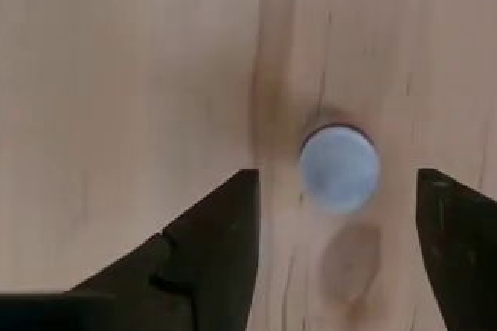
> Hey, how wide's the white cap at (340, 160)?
approximately 1.7 centimetres
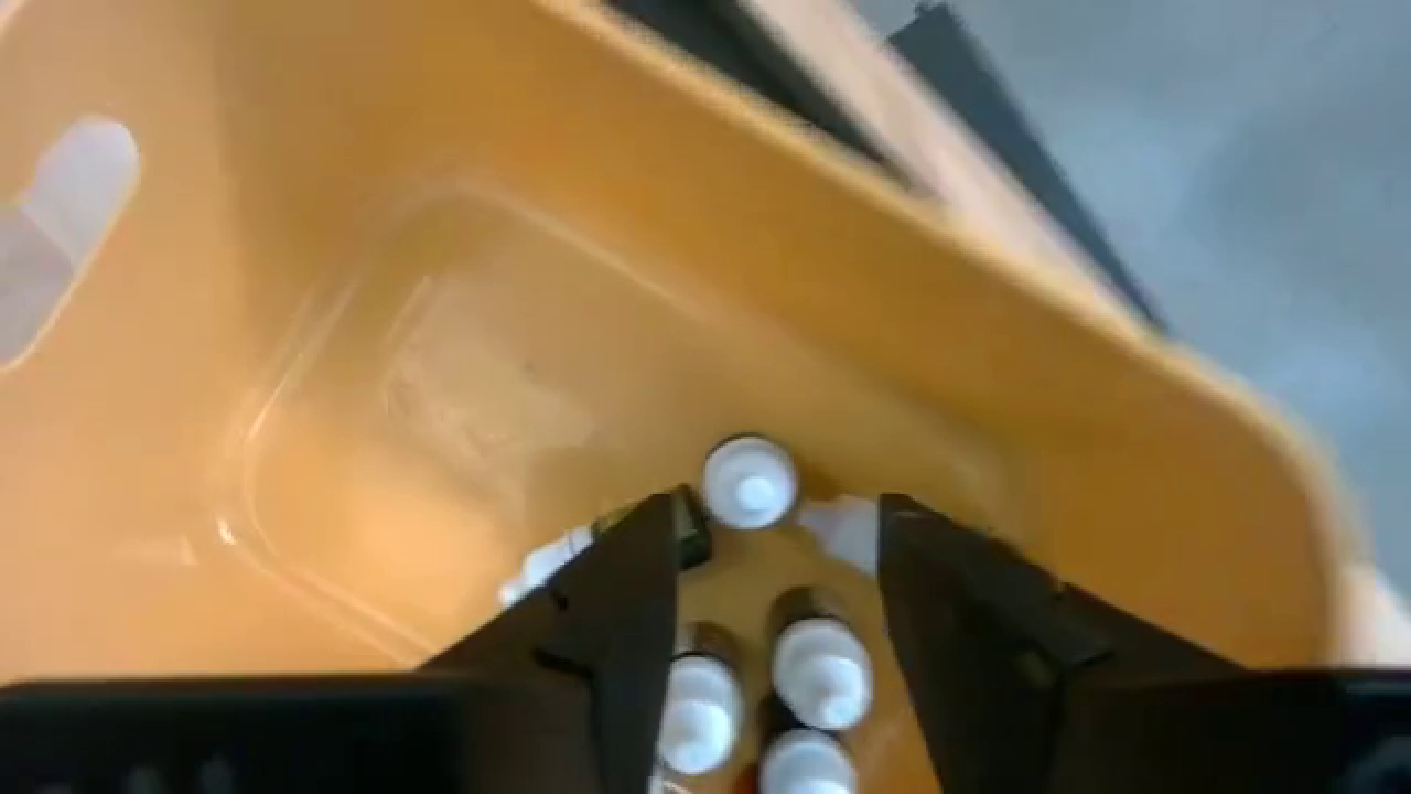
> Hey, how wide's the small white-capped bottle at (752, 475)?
approximately 1.8 centimetres
